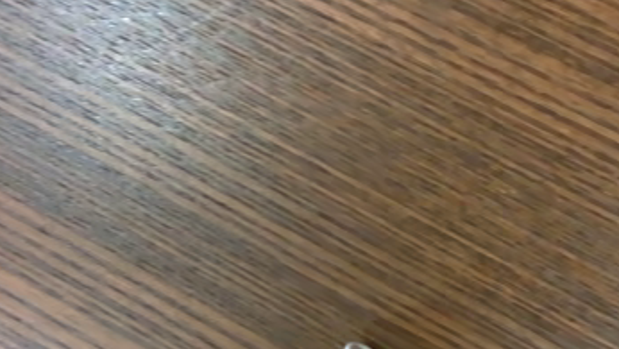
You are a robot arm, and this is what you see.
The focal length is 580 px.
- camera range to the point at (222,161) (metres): 0.104
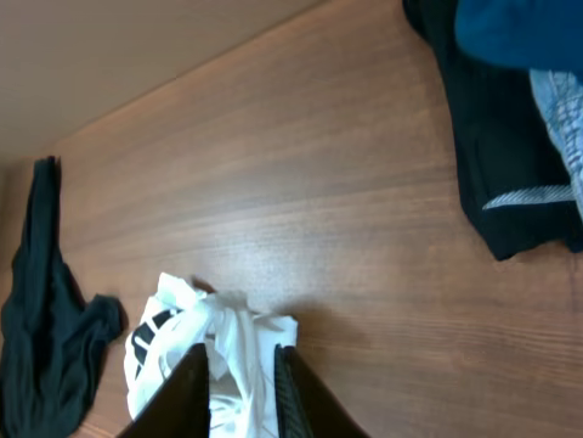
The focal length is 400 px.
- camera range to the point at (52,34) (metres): 0.468
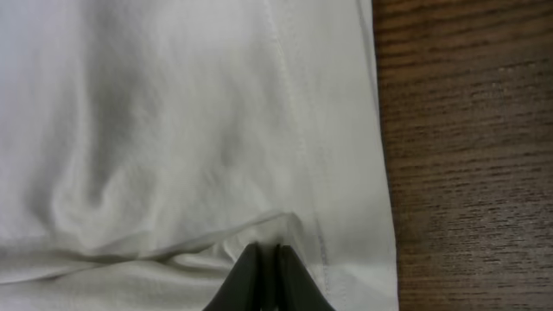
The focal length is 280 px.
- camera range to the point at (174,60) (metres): 0.092
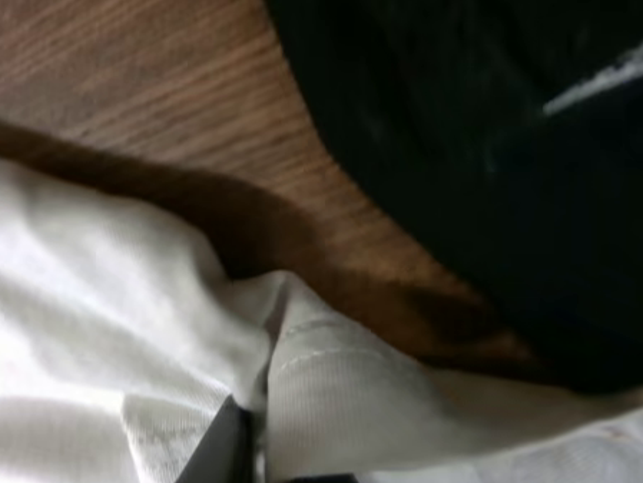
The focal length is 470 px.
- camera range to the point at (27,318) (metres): 0.102
